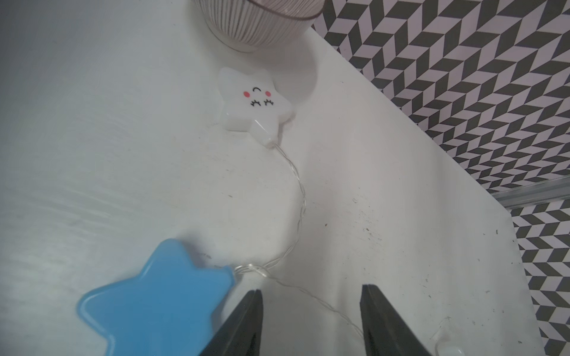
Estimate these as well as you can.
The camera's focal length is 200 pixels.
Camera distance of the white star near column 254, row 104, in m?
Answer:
0.163m
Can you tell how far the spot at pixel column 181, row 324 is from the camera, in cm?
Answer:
6.8cm
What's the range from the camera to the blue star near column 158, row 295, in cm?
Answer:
9.7cm
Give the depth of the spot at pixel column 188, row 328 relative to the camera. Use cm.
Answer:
6.9cm
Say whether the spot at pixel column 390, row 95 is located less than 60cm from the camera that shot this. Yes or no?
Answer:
yes
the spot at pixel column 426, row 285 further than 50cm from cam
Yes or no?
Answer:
no
